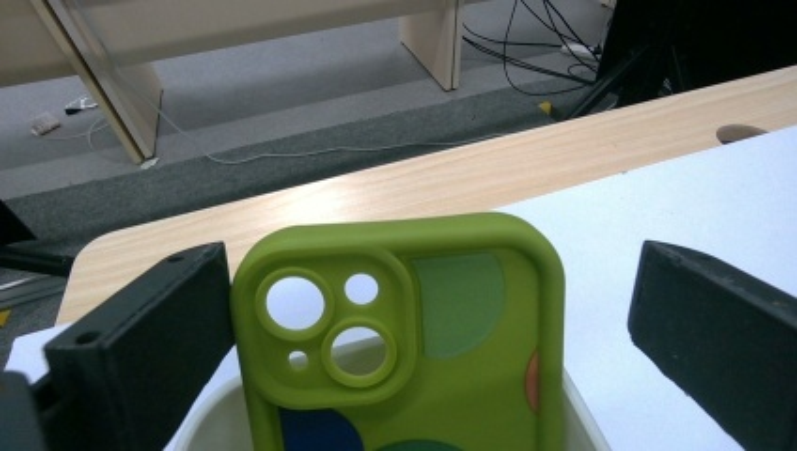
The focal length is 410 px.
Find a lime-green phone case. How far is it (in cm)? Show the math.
Location: (440, 286)
Edge pixels: (235, 331), (562, 331)
Span in the image = 562 - 235 = 327 px
Actual span: about 7.9 cm
Distance = focal length * actual span / span in the image = 410 * 7.9 / 327 = 9.9 cm
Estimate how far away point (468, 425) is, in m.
0.108
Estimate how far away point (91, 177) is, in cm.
138.6
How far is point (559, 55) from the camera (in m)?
1.817
